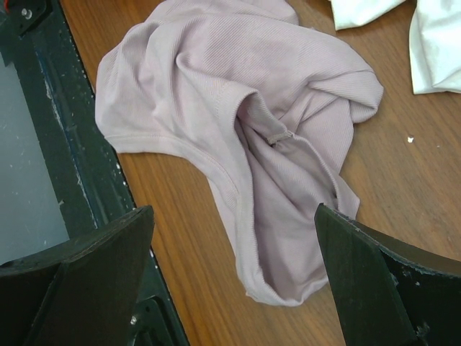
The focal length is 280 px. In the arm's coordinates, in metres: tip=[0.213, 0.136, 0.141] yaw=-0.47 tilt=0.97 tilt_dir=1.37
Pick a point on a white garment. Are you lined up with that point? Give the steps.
White garment: at (436, 23)
Where the gripper would land if it went straight down: (279, 202)
Offset right in the picture ≈ 0.119 m
Offset up in the picture ≈ 0.131 m
Picture right, in the arm's axes = (cos(yaw), sin(yaw)) = (cos(-0.47), sin(-0.47)) = (0.892, -0.453)
Picture up, in the arm's axes = (-sin(yaw), cos(yaw)) = (0.453, 0.892)
Move = offset right × picture right + offset up × picture up = 0.119 × (0.892, -0.453) + 0.131 × (0.453, 0.892) = (0.165, 0.063) m
New position = tip + move = (0.213, 0.136) + (0.165, 0.063) = (0.378, 0.199) m
Length of the move = √(0.165² + 0.063²) = 0.177 m
Lined up (within 0.02 m)? 0.177 ≥ 0.02, so no
